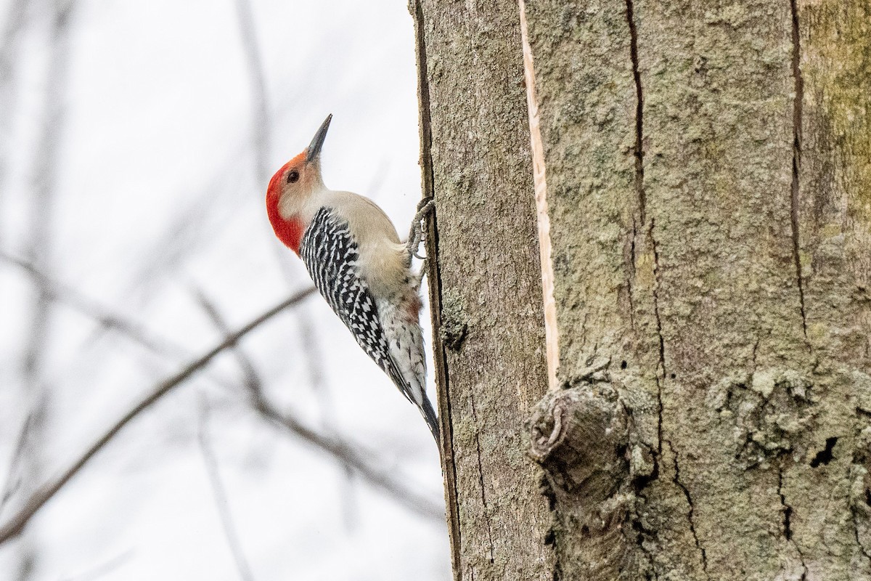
the woodpecker seen at (356, 266) est. width: 9 centimeters.
